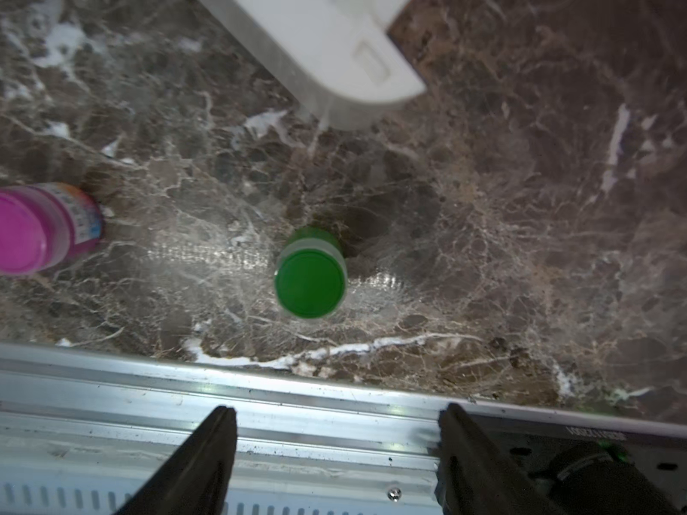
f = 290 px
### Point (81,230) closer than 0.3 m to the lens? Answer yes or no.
yes

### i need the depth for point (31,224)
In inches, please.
4.3 in

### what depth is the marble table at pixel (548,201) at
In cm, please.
15.7 cm

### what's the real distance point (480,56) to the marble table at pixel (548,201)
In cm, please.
7.7 cm

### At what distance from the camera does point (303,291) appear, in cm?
12.6 cm

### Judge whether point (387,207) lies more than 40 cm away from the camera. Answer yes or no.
no

